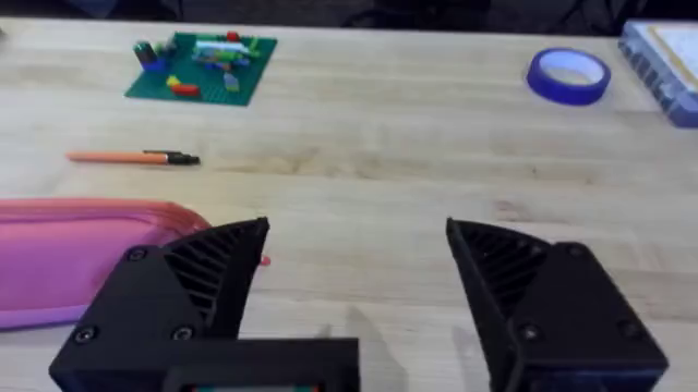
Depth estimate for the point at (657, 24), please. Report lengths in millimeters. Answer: The depth is 556 millimeters.
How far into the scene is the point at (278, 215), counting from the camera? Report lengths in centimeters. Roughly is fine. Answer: I'd say 39 centimeters.
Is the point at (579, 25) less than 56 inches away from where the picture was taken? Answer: Nope
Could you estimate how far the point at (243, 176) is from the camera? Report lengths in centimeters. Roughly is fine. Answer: It's 42 centimeters away.
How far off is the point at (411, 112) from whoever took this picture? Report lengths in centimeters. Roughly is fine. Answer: Roughly 49 centimeters.
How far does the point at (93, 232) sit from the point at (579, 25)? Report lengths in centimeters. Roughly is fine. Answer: About 230 centimeters, straight-line.
